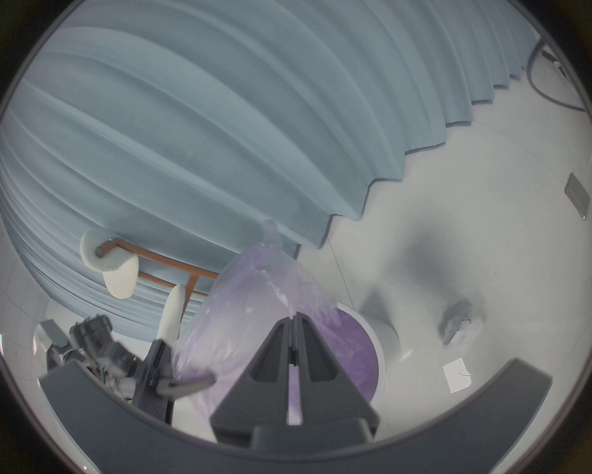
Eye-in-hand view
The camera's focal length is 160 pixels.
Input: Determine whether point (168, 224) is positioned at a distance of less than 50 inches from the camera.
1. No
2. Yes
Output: 2
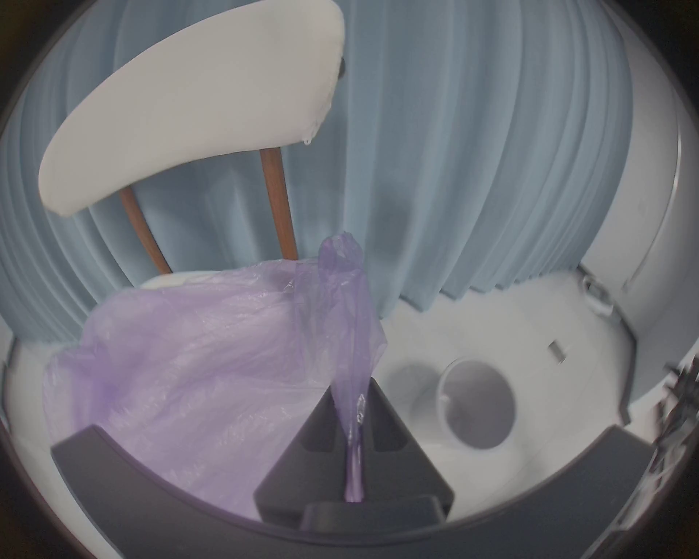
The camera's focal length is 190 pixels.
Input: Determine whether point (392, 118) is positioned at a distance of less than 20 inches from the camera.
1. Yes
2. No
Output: 1
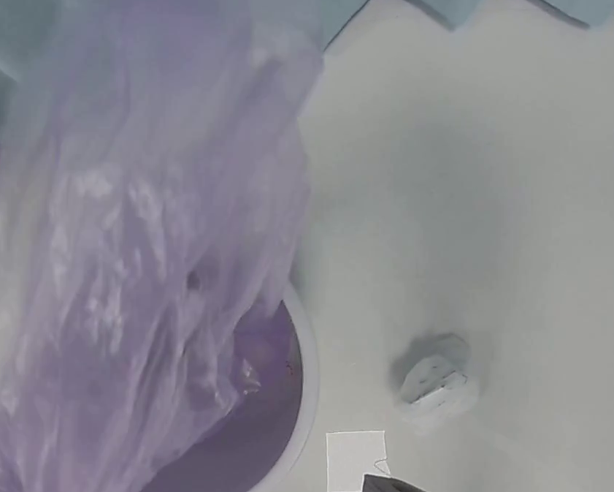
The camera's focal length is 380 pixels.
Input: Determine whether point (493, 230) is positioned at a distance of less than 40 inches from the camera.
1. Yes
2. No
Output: 1
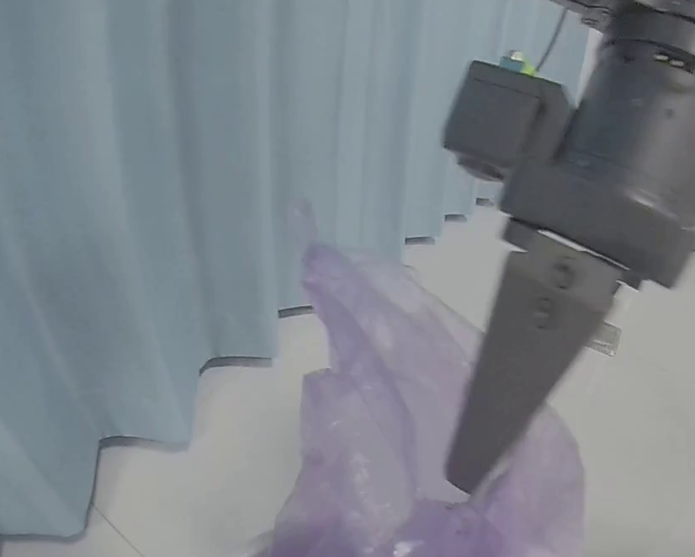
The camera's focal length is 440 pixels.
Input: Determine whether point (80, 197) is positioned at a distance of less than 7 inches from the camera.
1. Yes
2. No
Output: 2
